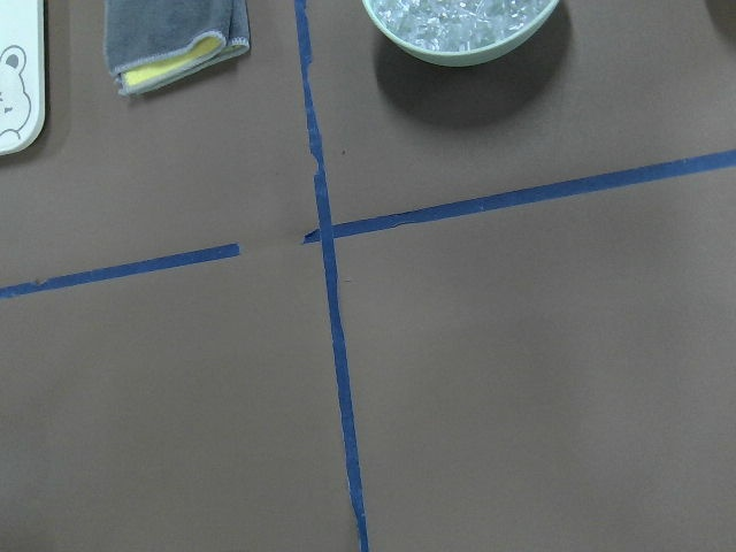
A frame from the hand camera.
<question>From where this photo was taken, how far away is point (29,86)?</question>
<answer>About 473 mm</answer>
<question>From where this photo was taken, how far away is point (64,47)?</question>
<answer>About 470 mm</answer>
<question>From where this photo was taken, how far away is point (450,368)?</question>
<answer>About 362 mm</answer>
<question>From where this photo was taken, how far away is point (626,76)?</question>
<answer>About 345 mm</answer>
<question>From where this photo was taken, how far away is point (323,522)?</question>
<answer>About 378 mm</answer>
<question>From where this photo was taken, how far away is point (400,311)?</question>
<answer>About 374 mm</answer>
